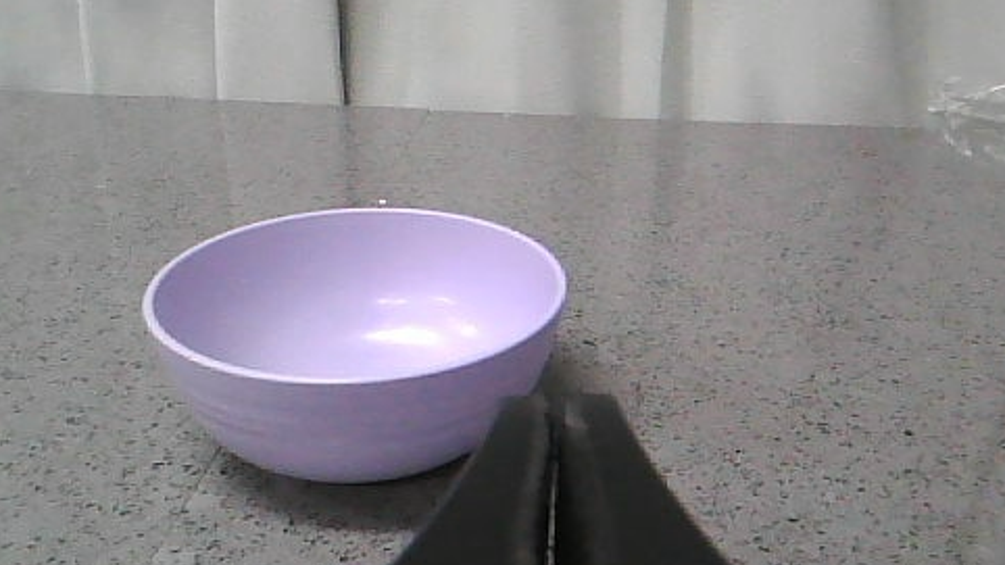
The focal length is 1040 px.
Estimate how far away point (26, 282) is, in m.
0.47
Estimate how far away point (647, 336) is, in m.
0.43
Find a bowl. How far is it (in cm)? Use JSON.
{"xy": [349, 345], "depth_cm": 38.1}
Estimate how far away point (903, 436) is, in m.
0.37
